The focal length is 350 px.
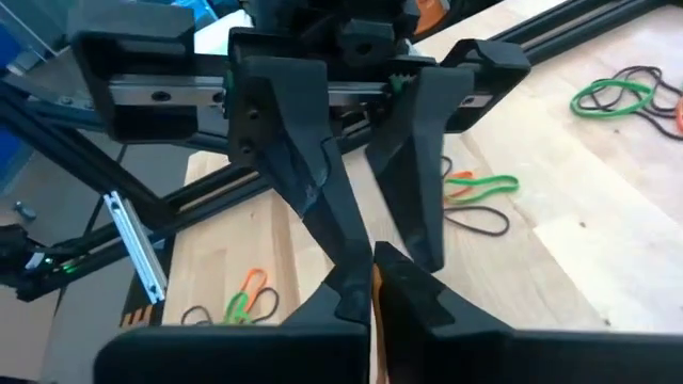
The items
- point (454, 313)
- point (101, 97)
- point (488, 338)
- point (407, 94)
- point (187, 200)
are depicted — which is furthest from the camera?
point (187, 200)

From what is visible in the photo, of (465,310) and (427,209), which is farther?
(427,209)

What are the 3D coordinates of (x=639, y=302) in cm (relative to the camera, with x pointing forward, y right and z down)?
(25.1, 21.7, 7.9)

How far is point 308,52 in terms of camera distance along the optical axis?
0.14m

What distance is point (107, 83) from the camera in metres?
0.11

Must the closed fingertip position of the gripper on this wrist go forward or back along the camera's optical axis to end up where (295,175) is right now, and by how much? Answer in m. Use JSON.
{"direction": "forward", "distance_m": 0.022}

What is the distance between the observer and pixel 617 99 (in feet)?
1.20

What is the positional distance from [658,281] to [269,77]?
1.024 ft

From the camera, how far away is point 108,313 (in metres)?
1.73

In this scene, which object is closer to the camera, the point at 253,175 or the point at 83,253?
the point at 253,175

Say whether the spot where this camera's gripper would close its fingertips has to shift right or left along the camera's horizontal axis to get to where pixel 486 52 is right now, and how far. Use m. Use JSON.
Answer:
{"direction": "right", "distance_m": 0.054}

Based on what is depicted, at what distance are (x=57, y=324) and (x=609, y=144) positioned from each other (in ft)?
8.00

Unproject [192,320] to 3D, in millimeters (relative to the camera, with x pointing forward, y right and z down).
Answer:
(401, -175, 148)

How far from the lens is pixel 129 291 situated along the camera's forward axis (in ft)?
5.77

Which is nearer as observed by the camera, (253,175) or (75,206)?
(253,175)

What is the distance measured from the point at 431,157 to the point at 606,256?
237 mm

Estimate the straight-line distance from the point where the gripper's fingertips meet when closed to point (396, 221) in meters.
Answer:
0.04

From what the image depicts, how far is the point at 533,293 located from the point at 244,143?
0.862 feet

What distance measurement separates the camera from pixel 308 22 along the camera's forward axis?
135mm

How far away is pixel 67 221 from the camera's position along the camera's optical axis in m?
2.43

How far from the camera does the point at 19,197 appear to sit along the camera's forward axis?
273.2 cm

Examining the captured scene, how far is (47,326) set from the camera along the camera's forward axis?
181.1cm

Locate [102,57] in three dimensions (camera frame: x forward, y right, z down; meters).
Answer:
(0.099, -0.069, -0.040)

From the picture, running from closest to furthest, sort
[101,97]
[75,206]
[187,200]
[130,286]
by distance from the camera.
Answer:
[101,97] < [187,200] < [130,286] < [75,206]

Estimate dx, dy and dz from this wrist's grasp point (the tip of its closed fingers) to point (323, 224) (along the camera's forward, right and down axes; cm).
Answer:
(1.4, -1.7, -0.8)

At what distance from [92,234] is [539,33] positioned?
74.1 centimetres

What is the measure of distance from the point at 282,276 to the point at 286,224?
0.07m
